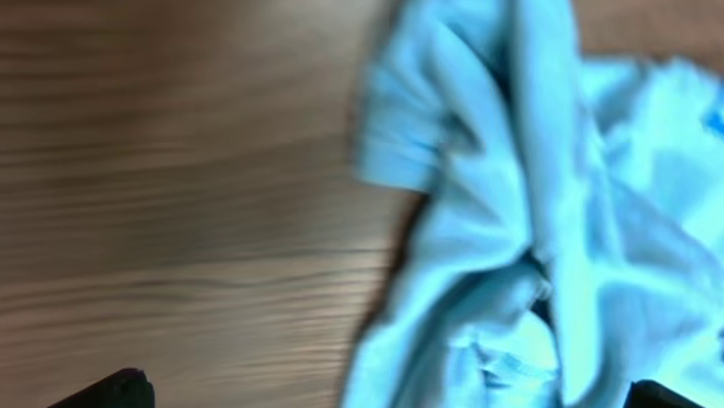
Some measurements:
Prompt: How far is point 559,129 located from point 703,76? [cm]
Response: 8 cm.

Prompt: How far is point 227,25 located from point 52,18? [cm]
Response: 5 cm.

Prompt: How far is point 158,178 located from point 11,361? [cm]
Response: 10 cm.

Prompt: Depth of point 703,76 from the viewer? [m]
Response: 0.18 m.

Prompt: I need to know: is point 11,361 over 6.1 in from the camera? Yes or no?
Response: Yes.

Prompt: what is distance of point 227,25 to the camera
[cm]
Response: 16 cm.

